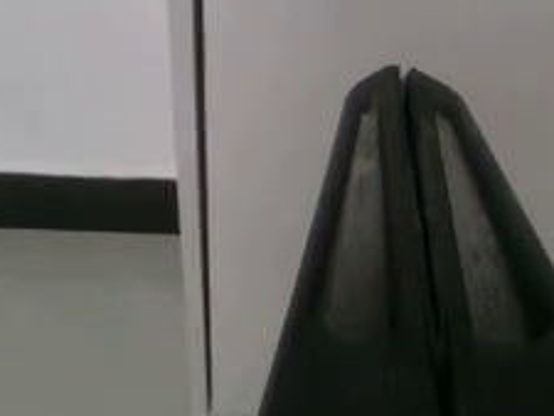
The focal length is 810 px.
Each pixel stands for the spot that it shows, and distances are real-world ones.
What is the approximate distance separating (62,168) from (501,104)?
577 mm

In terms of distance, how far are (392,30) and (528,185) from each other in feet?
0.399

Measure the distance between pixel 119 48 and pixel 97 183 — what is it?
170 millimetres

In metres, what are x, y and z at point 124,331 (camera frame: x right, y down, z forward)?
(-0.149, 0.118, 0.813)

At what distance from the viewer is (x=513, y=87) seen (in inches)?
13.40

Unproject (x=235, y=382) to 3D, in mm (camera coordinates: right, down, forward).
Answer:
(-26, 108, 518)

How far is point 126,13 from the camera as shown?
2.269 feet

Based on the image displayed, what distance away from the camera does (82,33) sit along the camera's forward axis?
2.325 ft

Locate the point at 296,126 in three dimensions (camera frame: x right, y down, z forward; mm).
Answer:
(9, -36, 352)

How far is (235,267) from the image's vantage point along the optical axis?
42.6 cm

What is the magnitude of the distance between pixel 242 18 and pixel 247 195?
10.2 centimetres

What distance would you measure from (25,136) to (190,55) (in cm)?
53.5

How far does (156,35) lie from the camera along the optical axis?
0.709 meters

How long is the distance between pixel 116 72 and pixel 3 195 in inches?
8.10

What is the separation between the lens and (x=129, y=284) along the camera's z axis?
84.5 centimetres

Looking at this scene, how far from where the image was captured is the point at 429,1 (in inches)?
12.05

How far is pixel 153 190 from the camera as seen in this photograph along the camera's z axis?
2.768 ft

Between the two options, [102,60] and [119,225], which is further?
[119,225]

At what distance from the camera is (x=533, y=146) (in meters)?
0.368
